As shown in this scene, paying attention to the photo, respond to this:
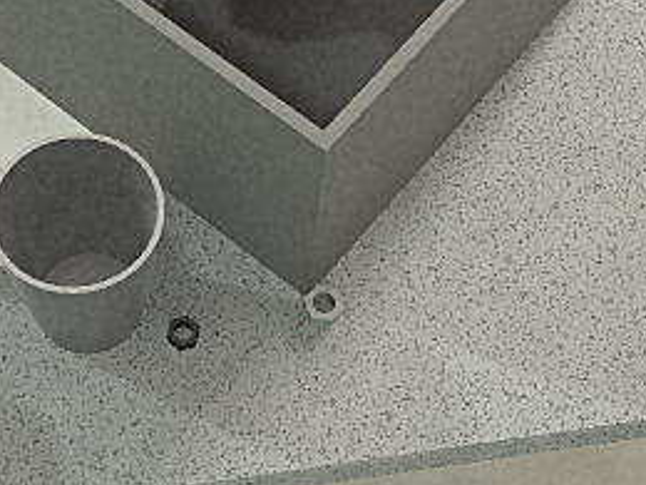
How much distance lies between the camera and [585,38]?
987 millimetres

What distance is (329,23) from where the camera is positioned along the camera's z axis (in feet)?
3.205

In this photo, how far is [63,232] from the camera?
0.877 meters

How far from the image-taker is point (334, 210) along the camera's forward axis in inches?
32.74

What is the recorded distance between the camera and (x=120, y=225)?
86.8 centimetres

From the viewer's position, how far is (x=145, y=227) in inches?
33.12

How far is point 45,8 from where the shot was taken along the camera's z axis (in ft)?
2.771

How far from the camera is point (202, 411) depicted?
0.871 metres
